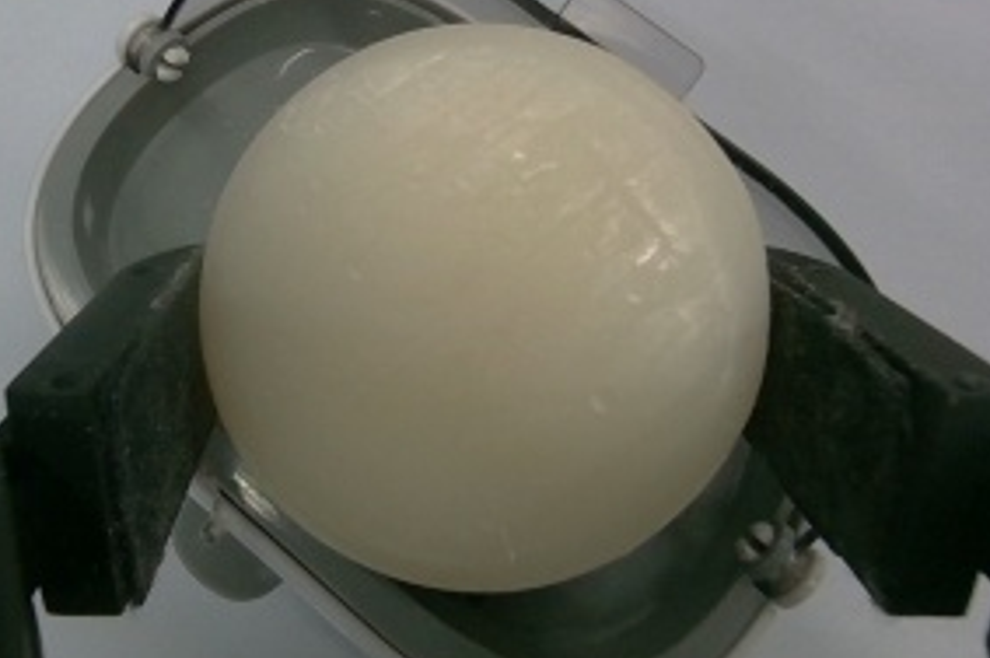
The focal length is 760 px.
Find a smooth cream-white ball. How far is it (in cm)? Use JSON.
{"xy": [488, 274], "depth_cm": 7.1}
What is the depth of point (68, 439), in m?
0.064
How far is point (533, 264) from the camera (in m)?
0.071
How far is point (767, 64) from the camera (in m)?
0.165
